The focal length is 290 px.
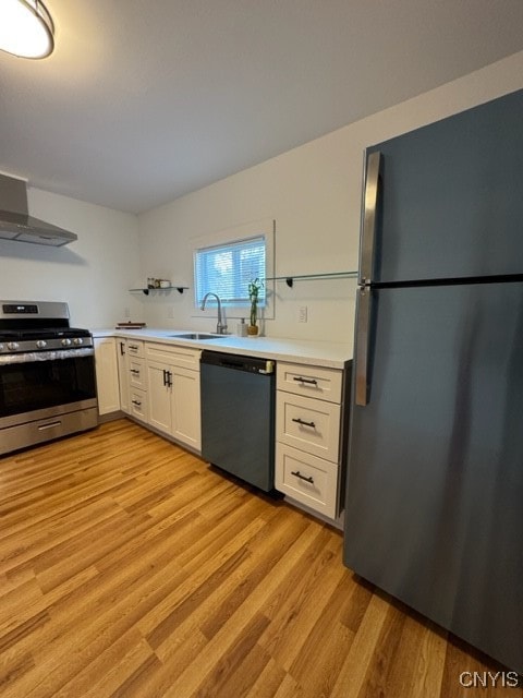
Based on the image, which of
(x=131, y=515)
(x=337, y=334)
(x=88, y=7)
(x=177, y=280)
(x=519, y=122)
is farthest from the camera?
(x=177, y=280)

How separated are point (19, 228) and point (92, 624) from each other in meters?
2.72

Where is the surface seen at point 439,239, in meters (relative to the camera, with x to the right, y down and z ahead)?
(0.56, -0.35, 0.91)

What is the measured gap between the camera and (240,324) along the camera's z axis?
2635 mm

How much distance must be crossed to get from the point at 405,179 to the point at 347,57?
2.86 ft

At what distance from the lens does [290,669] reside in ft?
3.14

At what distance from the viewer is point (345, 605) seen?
117 cm

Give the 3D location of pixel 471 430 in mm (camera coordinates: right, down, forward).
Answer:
(657, 254, 900)

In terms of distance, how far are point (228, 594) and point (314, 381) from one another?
0.99m

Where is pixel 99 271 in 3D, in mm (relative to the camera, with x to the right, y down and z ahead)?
(-1901, -915, 3375)

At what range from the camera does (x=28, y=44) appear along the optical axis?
1.15 metres

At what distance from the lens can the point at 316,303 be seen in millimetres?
2102

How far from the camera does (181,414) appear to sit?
2.27 m

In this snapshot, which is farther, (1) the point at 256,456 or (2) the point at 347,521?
(1) the point at 256,456

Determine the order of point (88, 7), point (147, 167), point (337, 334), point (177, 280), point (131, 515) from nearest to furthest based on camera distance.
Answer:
point (88, 7), point (131, 515), point (337, 334), point (147, 167), point (177, 280)

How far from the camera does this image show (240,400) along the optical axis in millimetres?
1777

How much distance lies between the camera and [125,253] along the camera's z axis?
3.59 m

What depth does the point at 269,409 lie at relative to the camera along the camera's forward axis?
5.34 ft

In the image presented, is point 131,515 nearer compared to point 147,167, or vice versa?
point 131,515

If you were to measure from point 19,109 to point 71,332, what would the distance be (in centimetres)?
156

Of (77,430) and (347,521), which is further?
(77,430)

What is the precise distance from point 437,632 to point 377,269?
137cm

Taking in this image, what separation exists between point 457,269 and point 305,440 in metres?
1.04
